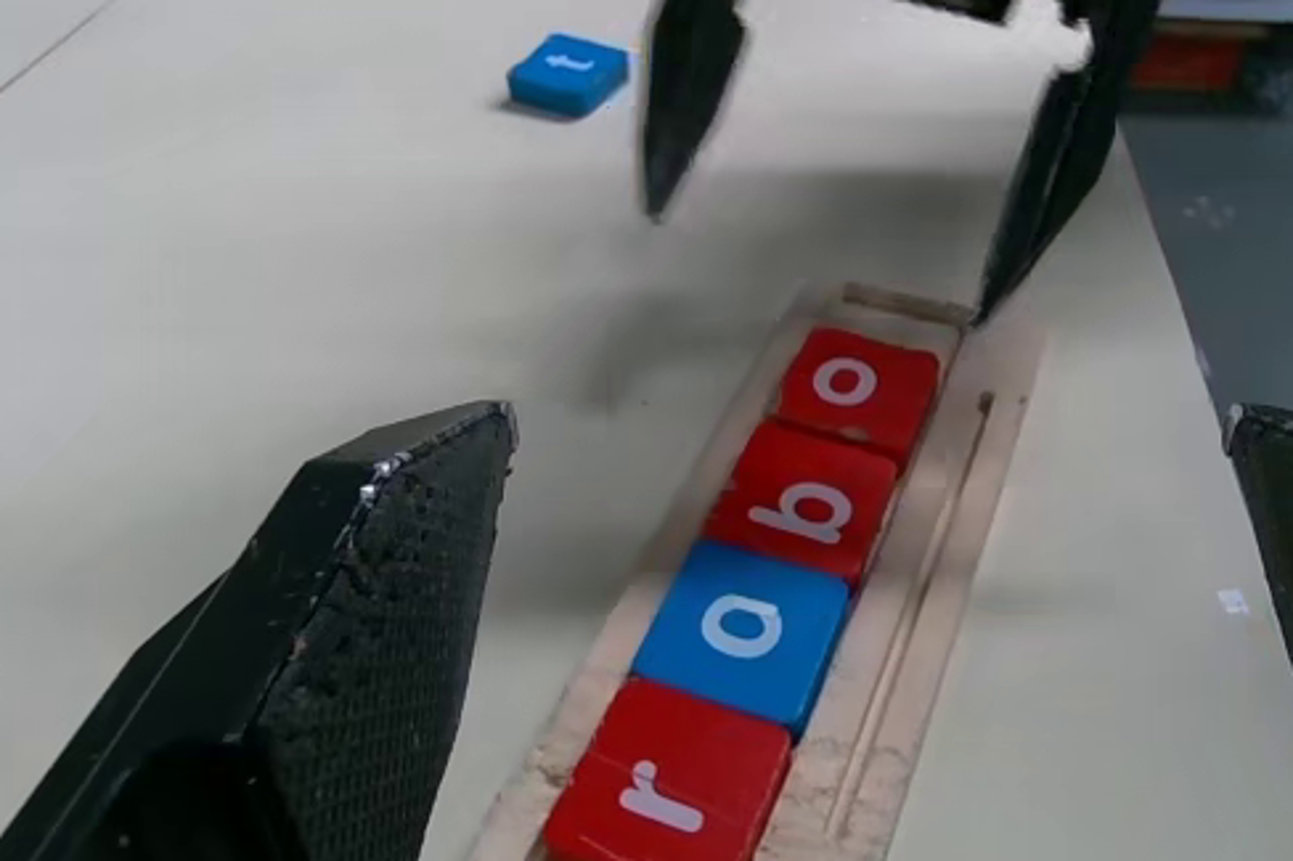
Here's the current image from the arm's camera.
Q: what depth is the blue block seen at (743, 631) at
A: Looks like 18.6 centimetres.
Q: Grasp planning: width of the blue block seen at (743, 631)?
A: Around 3.2 centimetres, I'd say.
